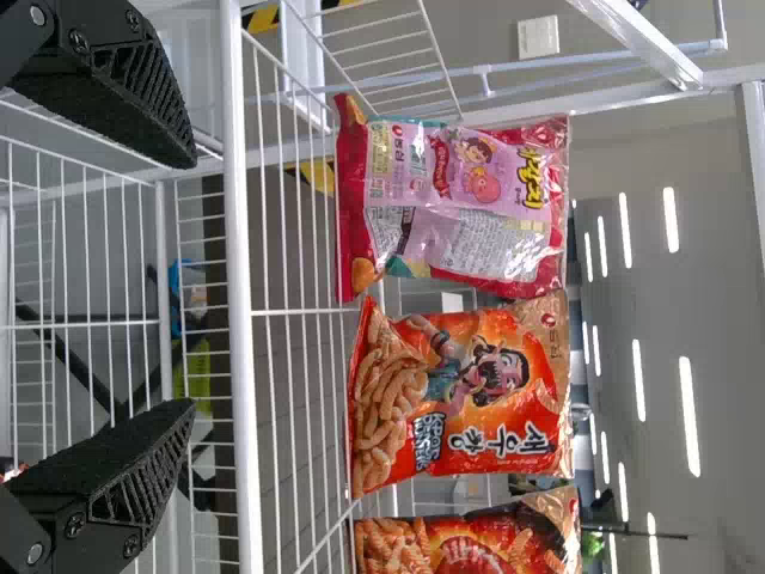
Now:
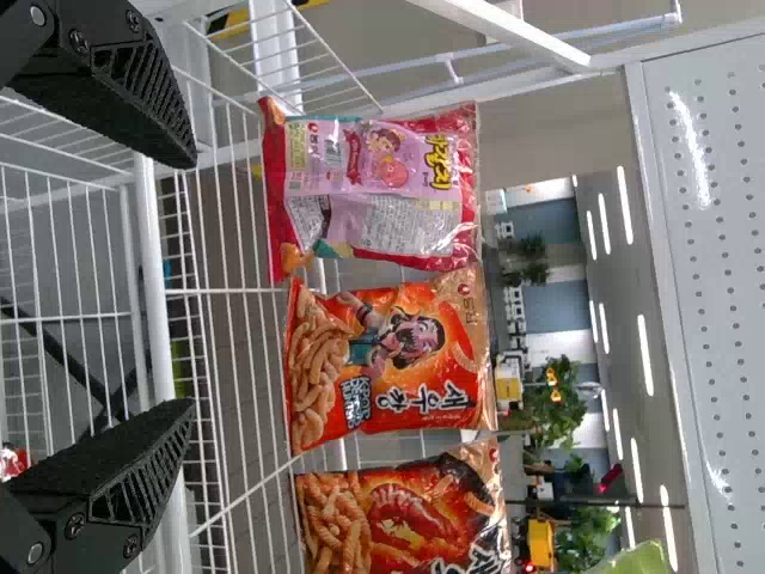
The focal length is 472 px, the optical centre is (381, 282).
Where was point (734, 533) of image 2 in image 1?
out of view
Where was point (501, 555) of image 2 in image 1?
out of view
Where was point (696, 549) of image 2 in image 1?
out of view
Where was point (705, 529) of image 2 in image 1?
out of view
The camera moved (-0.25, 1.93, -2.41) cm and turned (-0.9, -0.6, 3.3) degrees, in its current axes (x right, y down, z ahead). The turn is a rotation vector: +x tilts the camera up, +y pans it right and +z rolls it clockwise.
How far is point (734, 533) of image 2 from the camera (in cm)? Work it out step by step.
Same point in image 1: out of view, so can't triangulate
Depth by eye ≈ 41.1 cm
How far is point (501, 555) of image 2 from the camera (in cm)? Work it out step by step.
Same point in image 1: out of view, so can't triangulate
Depth by eye ≈ 45.6 cm
